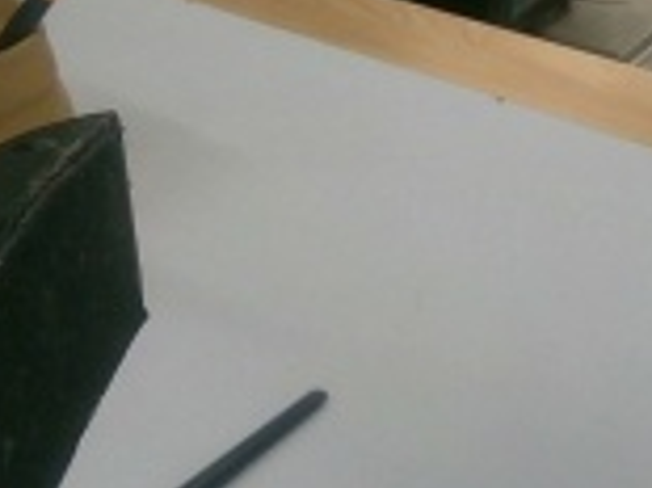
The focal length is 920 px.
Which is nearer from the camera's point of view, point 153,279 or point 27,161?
point 27,161

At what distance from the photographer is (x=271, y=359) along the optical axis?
29.5cm

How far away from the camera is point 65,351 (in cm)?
9.0

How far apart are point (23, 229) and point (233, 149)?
0.314 m

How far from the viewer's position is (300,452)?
0.871 feet

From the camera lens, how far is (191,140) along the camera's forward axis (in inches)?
15.71

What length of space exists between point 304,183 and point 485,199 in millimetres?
73

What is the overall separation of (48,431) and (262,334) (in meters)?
0.219

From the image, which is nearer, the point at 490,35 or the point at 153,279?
the point at 153,279

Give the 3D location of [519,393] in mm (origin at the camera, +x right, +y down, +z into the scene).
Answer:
(59, 45, 275)

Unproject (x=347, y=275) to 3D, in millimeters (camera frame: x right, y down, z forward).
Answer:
(8, 11, 323)

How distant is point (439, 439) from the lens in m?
0.264

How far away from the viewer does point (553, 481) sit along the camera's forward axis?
0.817 ft

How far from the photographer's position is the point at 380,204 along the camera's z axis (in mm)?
355

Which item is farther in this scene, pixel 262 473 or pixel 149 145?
pixel 149 145

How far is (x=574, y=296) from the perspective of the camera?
305mm

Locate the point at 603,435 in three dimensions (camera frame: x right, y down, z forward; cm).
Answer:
(8.0, 5.5, 25.9)

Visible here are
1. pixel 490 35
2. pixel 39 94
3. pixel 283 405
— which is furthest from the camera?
pixel 490 35

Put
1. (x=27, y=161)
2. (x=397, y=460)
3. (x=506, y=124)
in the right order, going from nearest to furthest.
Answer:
(x=27, y=161) < (x=397, y=460) < (x=506, y=124)

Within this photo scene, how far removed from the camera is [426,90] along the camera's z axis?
42.0 cm

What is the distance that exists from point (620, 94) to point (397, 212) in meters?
0.168

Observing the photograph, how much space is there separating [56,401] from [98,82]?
38.1 centimetres

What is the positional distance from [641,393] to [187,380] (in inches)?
5.44
